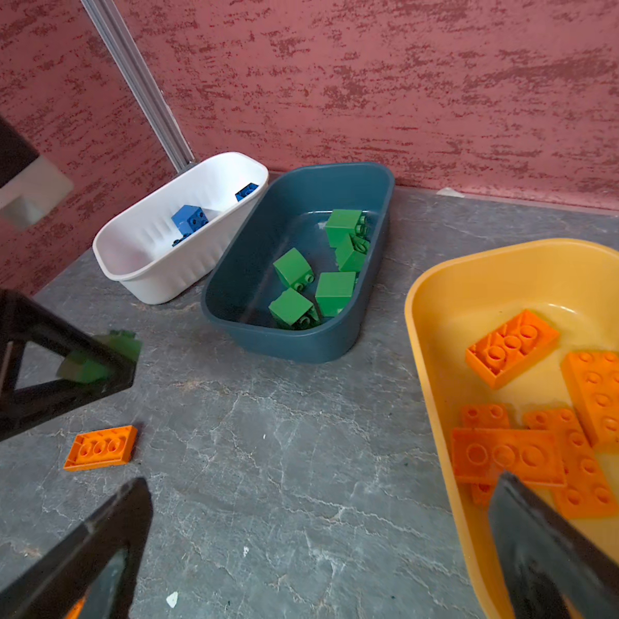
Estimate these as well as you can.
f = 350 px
Q1. Sweeping sideways from the photo's centre, which direction gets you to the edge without ever passing the white tub at pixel column 151, row 267, right or left?
(A) right
(B) left
A1. A

Q2. The orange plastic brick at pixel column 605, row 401 gets reached by a sideways scan starting at the image centre if the scan goes which way, left or right?
(A) right
(B) left
A2. A

